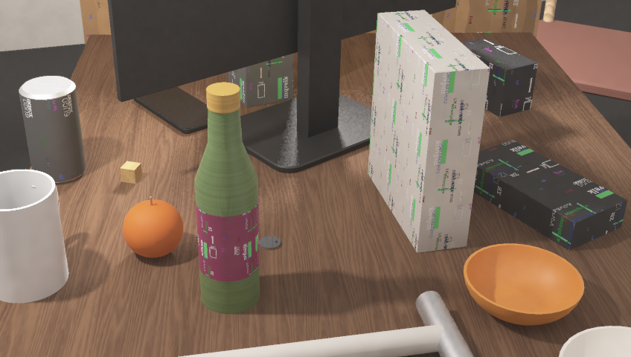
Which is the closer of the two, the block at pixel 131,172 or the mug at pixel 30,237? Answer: mug
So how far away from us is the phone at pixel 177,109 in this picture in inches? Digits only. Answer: 48.6
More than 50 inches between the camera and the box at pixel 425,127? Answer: No.
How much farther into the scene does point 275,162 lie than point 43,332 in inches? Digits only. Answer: 11.2
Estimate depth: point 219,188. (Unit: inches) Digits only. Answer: 30.4
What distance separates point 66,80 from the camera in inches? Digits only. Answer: 40.7
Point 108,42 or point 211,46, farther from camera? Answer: point 108,42
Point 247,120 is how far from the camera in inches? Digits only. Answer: 47.5
